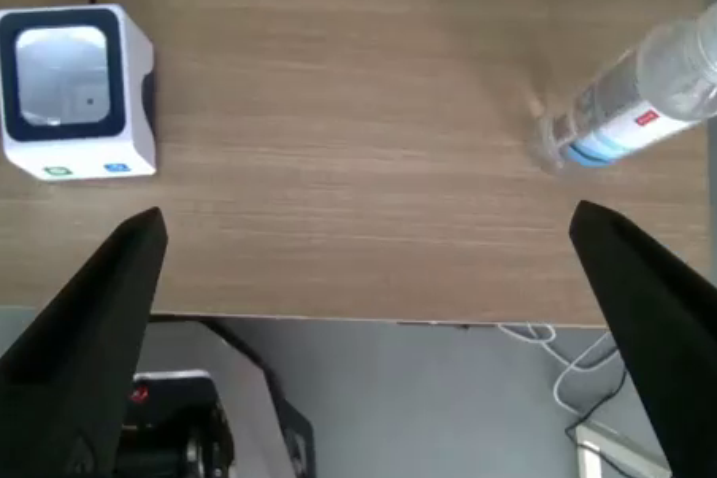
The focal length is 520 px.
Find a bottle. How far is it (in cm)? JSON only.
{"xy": [667, 81], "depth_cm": 26.3}
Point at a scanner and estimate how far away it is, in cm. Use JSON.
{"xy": [72, 94], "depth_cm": 36.1}
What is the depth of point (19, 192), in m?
0.41
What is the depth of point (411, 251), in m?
0.41
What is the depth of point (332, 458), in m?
1.15
